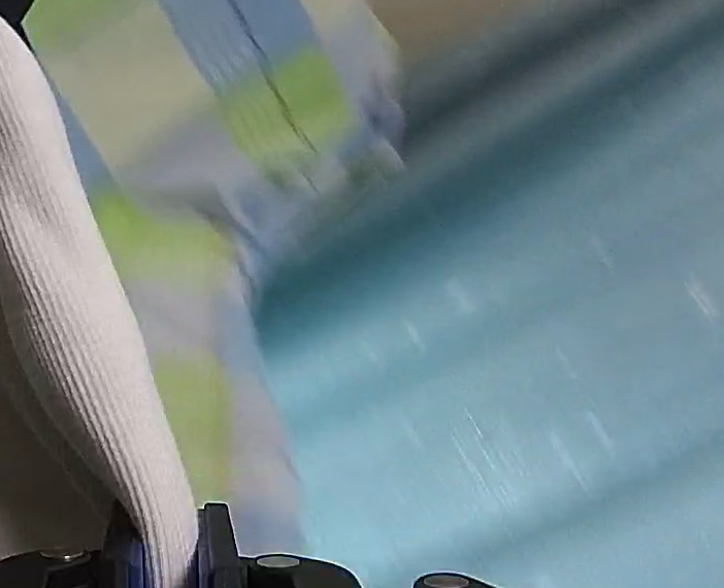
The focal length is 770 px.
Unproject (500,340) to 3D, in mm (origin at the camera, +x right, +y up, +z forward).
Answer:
(169, -54, 927)

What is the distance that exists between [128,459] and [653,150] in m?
1.052

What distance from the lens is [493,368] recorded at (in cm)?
90.6

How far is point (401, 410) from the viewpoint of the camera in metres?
0.907

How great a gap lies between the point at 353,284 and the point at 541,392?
0.318 meters

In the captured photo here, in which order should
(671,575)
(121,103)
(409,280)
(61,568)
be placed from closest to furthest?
(61,568) < (671,575) < (121,103) < (409,280)

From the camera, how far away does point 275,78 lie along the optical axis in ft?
3.140

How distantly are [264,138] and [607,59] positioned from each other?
1.846 ft

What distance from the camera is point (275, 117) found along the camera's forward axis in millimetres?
975

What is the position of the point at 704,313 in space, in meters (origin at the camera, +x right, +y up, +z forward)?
(0.413, -0.014, 0.861)

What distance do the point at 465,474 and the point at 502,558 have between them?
0.110 metres

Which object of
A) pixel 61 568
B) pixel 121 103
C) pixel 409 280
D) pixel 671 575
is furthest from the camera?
pixel 409 280

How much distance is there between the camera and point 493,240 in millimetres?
1028

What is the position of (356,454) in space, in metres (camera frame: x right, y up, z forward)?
(-0.004, -0.185, 0.885)

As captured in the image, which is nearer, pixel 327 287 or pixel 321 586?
pixel 321 586

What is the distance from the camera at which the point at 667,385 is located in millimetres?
820

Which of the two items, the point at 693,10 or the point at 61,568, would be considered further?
the point at 693,10

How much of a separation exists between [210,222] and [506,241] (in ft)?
1.276

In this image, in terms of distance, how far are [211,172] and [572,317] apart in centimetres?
47.8

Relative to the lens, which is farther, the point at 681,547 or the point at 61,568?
the point at 681,547

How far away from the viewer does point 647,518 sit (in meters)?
0.732

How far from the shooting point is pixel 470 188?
1.098 metres

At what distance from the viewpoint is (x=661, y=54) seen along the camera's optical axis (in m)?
1.123
